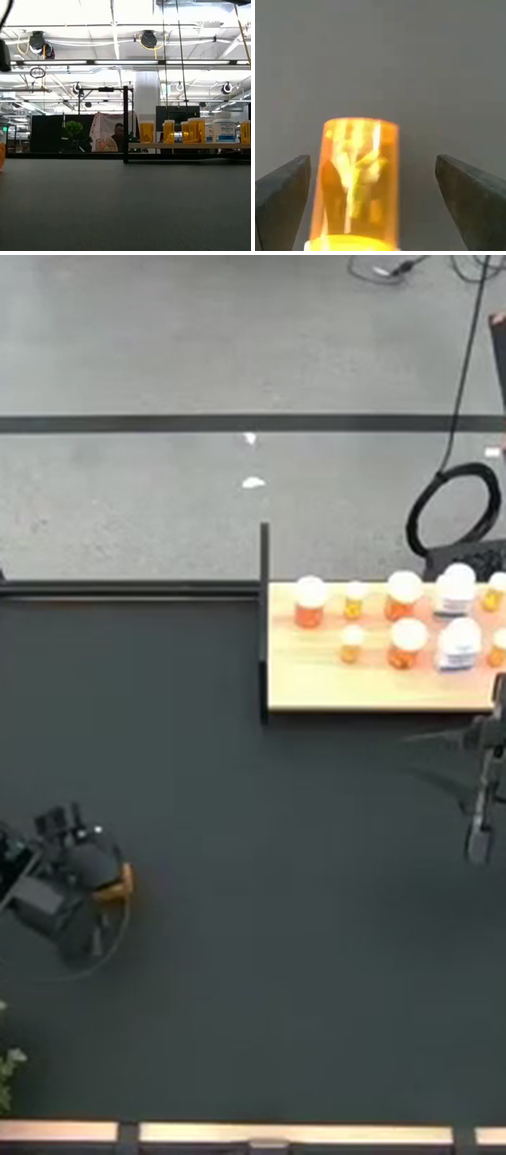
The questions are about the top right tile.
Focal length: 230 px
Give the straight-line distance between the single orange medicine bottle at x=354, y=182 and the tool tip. roughly 19 mm
